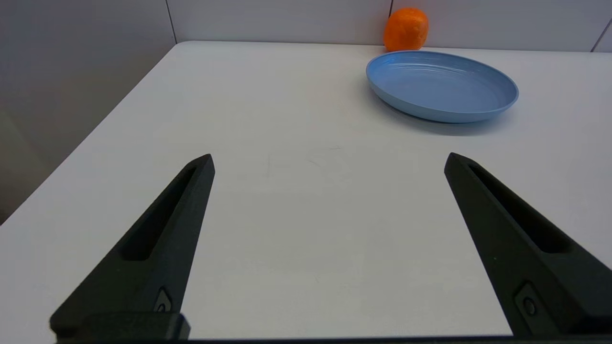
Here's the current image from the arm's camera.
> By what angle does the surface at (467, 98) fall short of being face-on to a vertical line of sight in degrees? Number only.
1
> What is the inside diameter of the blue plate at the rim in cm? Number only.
19.0
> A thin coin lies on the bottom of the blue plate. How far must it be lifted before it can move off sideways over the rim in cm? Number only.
2.3
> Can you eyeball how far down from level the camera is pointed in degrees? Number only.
41
